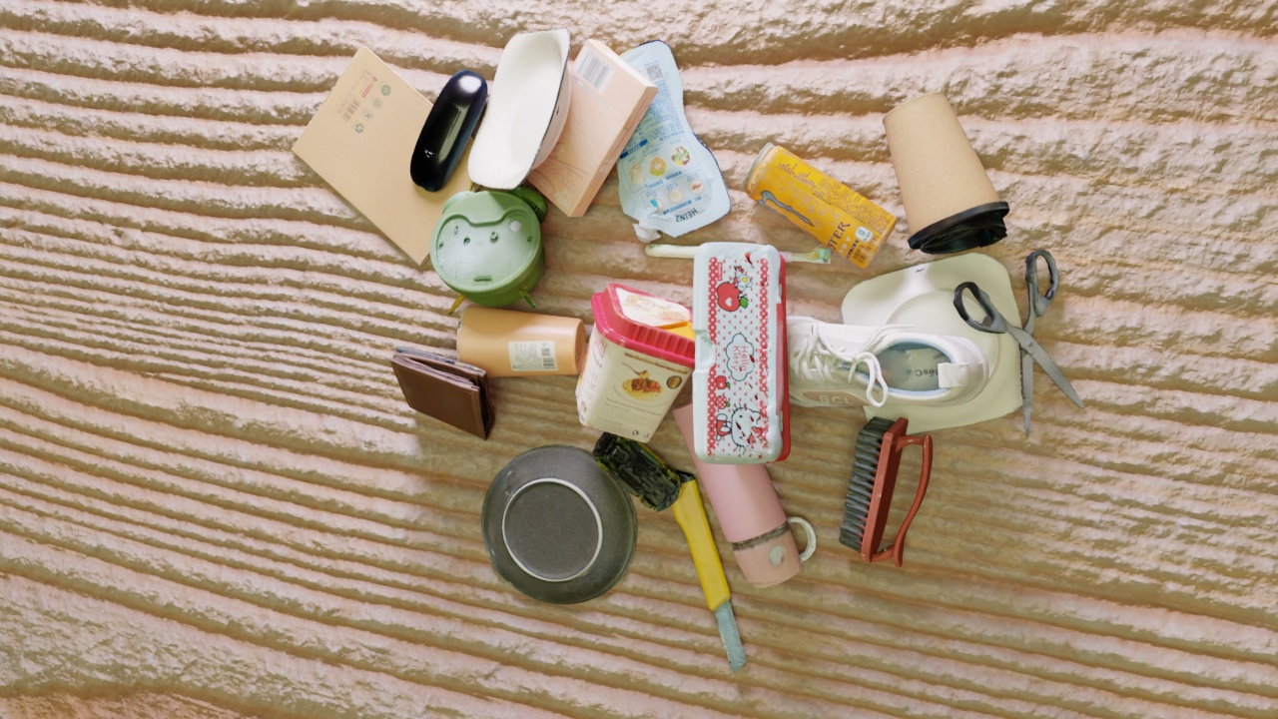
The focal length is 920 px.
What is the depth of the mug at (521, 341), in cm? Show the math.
Opposite edges: (456, 337), (584, 353)
Actual size parallel to the image plane ≈ 13.6 cm
Size in pixels = √((584 - 456)² + (353 - 337)²) = 129 px
Depth = focal length × actual size / size in pixels = 920 × 13.6 / 129 = 97.0 cm
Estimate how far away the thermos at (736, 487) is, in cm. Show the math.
Opposite edges: (690, 404), (779, 584)
Actual size parallel to the image plane ≈ 20.3 cm
Size in pixels = √((779 - 690)² + (584 - 404)²) = 201 px
Depth = focal length × actual size / size in pixels = 920 × 20.3 / 201 = 92.9 cm
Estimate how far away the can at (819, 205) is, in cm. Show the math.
Opposite edges: (753, 164), (882, 245)
Actual size parallel to the image plane ≈ 14.8 cm
Size in pixels = √((882 - 753)² + (245 - 164)²) = 152 px
Depth = focal length × actual size / size in pixels = 920 × 14.8 / 152 = 89.6 cm
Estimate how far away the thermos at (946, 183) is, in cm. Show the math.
Opposite edges: (930, 93), (963, 252)
Actual size parallel to the image plane ≈ 15.0 cm
Size in pixels = √((963 - 930)² + (252 - 93)²) = 162 px
Depth = focal length × actual size / size in pixels = 920 × 15.0 / 162 = 85.2 cm
